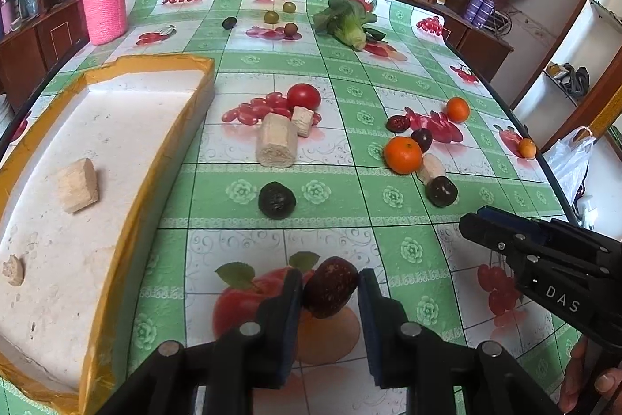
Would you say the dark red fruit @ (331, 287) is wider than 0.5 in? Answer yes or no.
yes
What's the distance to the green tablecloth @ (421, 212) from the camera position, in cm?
22.7 cm
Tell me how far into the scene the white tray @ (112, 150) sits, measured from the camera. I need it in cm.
18.2 cm
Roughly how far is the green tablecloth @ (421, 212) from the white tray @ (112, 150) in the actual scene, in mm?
283 mm
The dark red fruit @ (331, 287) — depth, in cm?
11.1 cm
